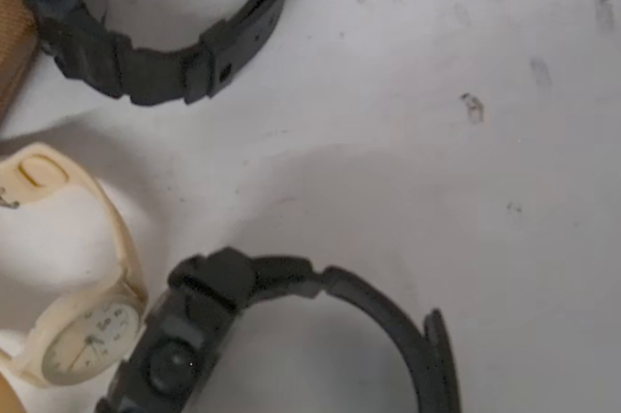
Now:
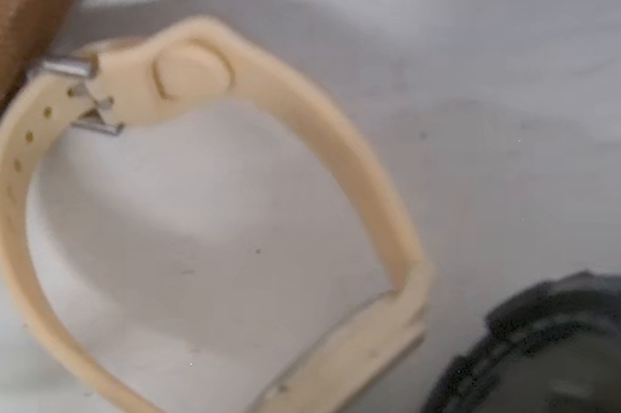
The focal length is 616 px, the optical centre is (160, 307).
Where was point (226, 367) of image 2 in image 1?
hidden
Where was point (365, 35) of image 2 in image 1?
[151, 143]
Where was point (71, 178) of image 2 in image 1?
out of view
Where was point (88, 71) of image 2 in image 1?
out of view
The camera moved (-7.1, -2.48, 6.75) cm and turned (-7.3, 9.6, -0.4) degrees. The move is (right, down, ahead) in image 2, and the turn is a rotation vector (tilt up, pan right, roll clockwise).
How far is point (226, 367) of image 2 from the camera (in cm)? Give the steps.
Match in image 1: hidden, so can't triangulate
Depth by eye ≈ 11.2 cm
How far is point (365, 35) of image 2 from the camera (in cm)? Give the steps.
Match in image 1: (151, 143)
Lens distortion: small, but non-square pixels can throw off triangulation
Depth by eye ≈ 11.3 cm
